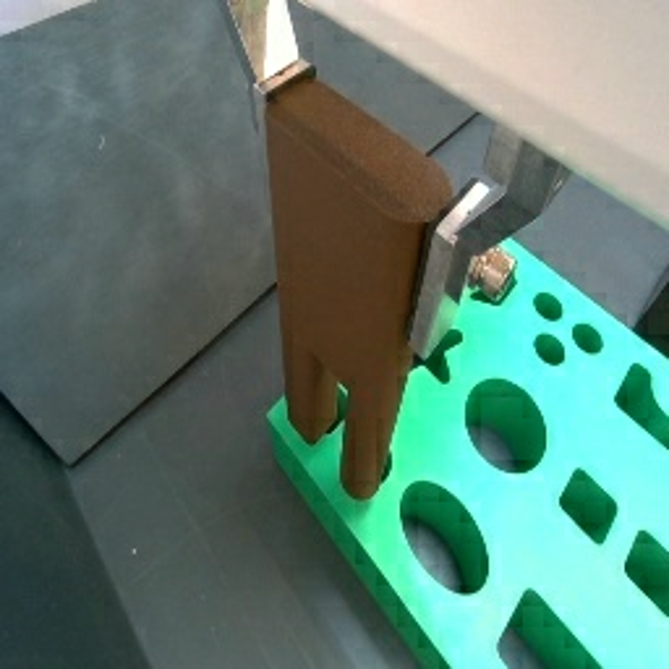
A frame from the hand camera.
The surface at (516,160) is 9.3 in above the table.
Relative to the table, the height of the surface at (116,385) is 0.9 in.
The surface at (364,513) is 2.0 in above the table.
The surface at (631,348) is 1.9 in above the table.
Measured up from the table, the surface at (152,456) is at 0.0 in.
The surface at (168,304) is 1.4 in above the table.
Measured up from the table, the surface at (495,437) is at 0.0 in.
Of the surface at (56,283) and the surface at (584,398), the surface at (56,283) is higher.
